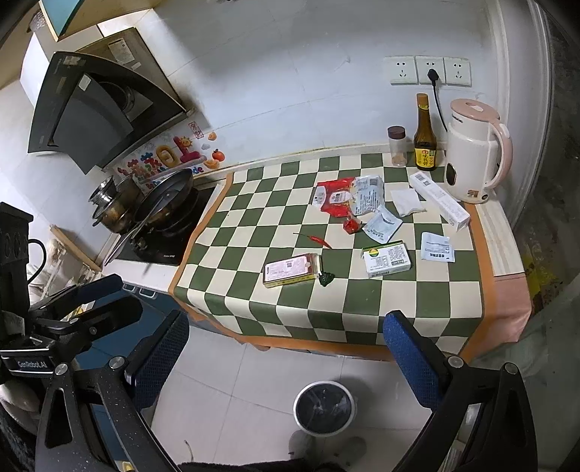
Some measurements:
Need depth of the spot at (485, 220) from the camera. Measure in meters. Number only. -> 0.438
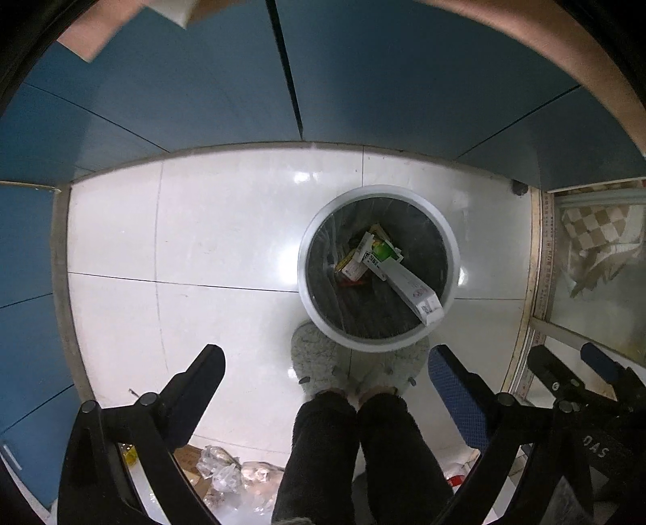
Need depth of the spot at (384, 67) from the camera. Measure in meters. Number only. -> 0.185
